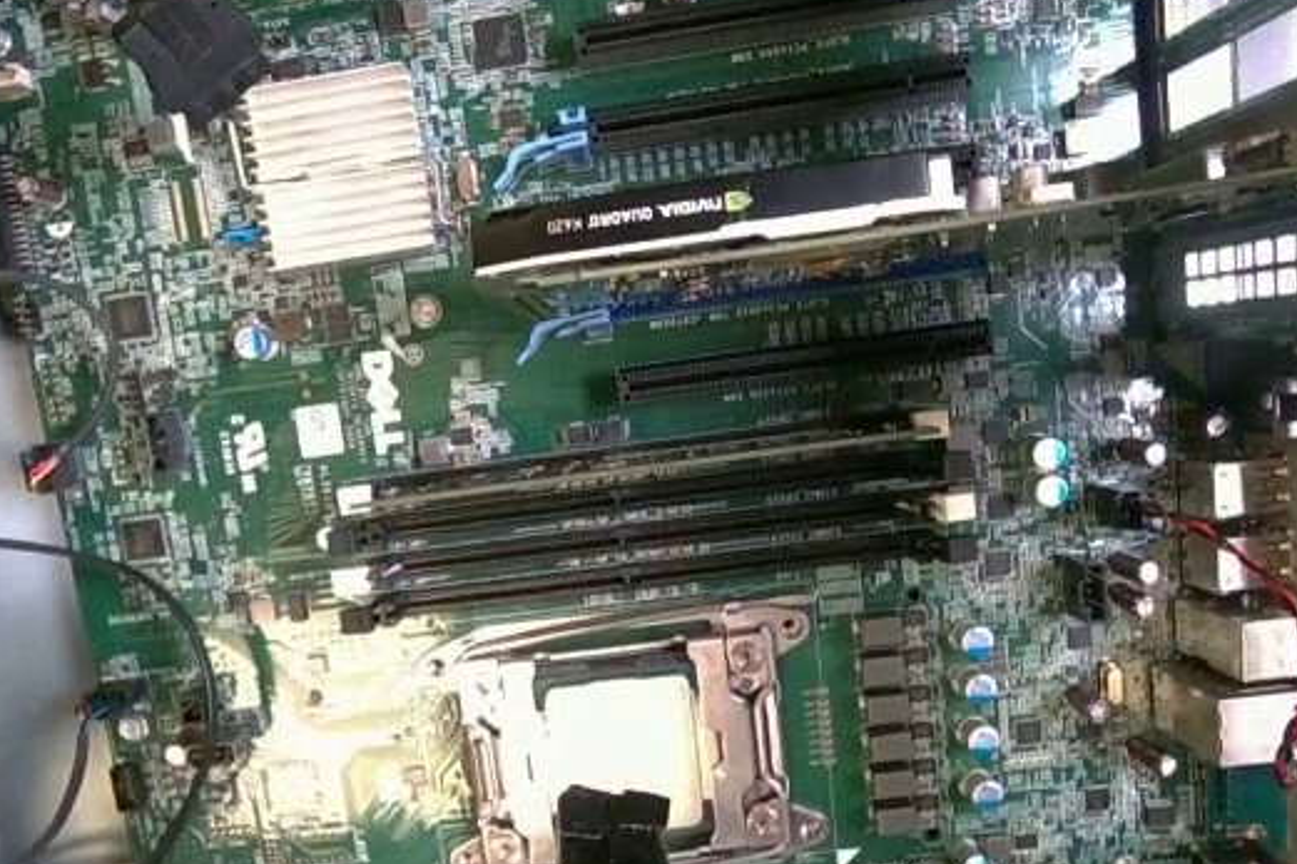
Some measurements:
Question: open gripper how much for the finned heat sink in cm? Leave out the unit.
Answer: 4.3

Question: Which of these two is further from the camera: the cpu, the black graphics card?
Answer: cpu

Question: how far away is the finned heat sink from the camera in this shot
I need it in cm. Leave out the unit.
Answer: 23.8

